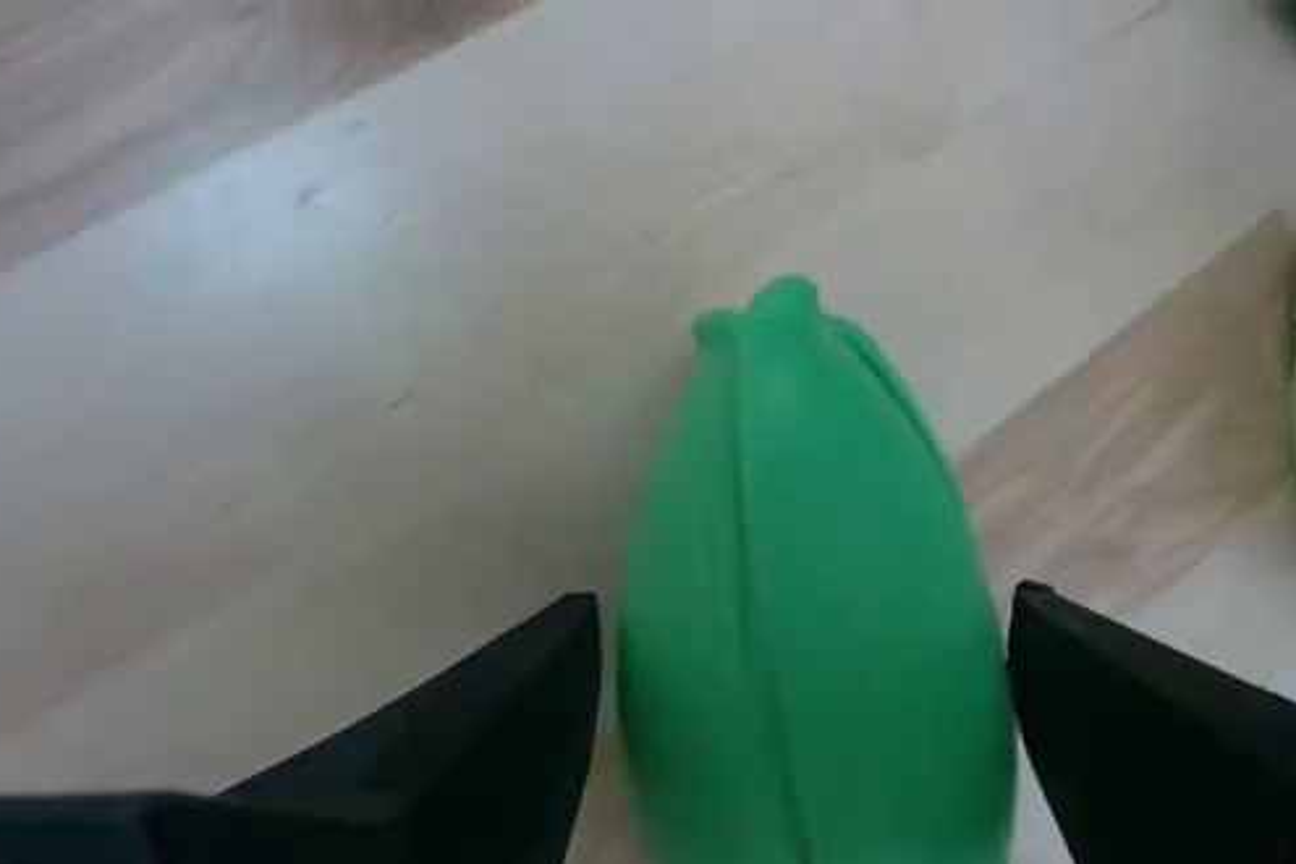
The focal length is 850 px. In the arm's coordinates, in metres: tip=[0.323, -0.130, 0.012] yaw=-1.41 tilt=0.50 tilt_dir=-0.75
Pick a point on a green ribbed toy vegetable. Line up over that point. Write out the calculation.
Green ribbed toy vegetable: at (812, 692)
Where the gripper would land: (798, 628)
Offset right in the image ≈ -0.006 m
Offset up in the image ≈ -0.004 m
Image right, in the arm's axes = (cos(yaw), sin(yaw)) = (cos(-1.41), sin(-1.41)) = (0.160, -0.987)
Image up, in the arm's axes = (-sin(yaw), cos(yaw)) = (0.987, 0.160)
Move = offset right × image right + offset up × image up = -0.006 × (0.160, -0.987) + (-0.004) × (0.987, 0.160) = (-0.005, 0.005) m
Goal = tip + move = (0.323, -0.130) + (-0.005, 0.005) = (0.318, -0.125) m
Distance to move = √((-0.005)² + 0.005²) = 0.007 m
Lined up already (within 0.02 m)? 0.007 < 0.02, so yes
